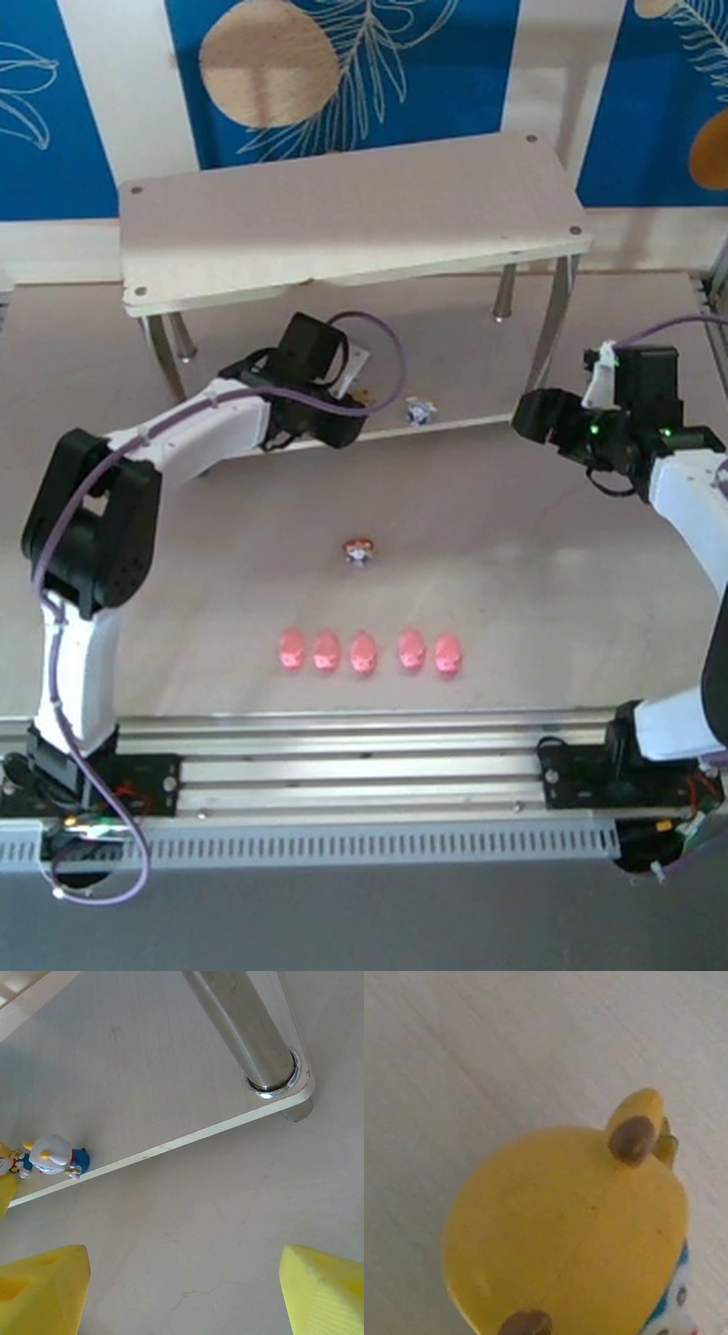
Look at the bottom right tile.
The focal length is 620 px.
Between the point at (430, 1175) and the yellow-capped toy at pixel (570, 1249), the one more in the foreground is the yellow-capped toy at pixel (570, 1249).
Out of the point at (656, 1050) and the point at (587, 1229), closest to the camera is the point at (587, 1229).
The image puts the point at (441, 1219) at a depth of 3.9 inches.
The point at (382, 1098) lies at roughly 4.0 inches from the camera.
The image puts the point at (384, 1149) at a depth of 3.9 inches.
